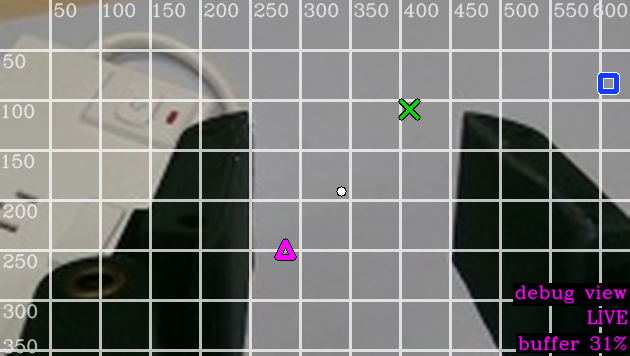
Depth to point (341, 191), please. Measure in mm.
295 mm

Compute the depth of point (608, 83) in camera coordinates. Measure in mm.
357 mm

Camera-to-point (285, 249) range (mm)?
274 mm

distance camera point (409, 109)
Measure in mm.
328 mm

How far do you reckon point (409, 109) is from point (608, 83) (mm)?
109 mm

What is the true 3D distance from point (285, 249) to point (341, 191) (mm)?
38 mm

